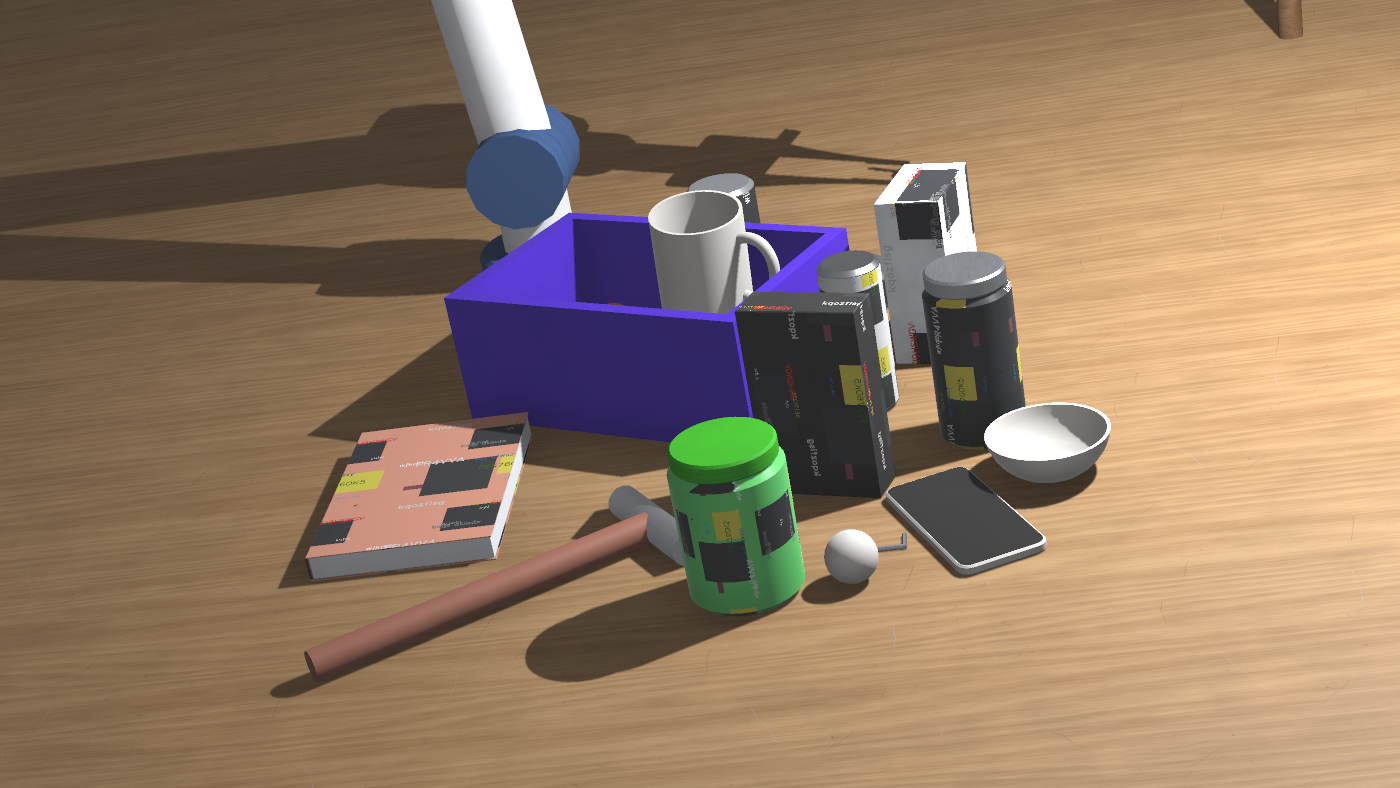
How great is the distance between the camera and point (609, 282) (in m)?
2.08

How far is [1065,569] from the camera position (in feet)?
5.18

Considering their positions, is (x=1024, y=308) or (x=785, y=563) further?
(x=1024, y=308)

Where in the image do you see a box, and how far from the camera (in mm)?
[916,238], 1879 mm

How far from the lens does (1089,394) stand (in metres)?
1.82

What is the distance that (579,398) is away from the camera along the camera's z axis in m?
1.91

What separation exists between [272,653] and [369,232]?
3.032 ft

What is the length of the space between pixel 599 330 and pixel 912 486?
31.7cm

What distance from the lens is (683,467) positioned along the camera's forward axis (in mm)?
1553

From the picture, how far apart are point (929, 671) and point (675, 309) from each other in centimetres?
53.1

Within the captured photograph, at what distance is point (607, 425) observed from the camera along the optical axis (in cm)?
190.5

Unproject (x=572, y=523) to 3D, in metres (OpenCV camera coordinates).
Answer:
(-0.103, 0.105, 1.771)

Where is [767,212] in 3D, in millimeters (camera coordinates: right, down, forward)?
(72, -194, 2343)

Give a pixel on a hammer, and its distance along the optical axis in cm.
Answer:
[504,585], 165.5 cm

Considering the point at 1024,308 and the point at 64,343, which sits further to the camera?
the point at 64,343

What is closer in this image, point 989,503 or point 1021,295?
point 989,503

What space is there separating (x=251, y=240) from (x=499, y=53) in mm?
530

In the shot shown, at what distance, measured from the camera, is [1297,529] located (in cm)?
157.4

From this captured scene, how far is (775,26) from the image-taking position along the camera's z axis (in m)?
2.99
